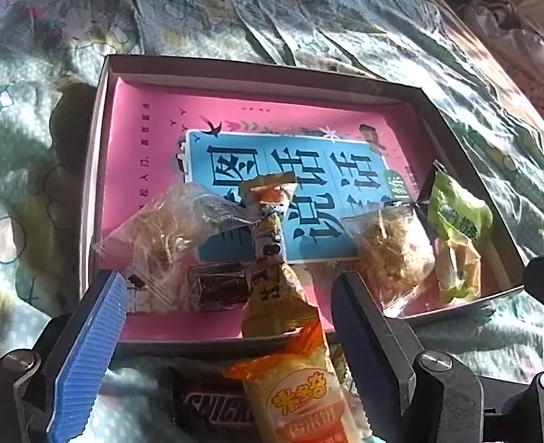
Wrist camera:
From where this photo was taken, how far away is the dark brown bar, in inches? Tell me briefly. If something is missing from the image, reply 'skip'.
7.5 in.
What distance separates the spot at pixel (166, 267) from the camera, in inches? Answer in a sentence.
I'd say 8.3 in.
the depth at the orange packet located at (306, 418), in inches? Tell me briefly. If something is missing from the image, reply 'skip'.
Somewhere near 7.0 in.
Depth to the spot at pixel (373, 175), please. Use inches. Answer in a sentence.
It's about 13.2 in away.
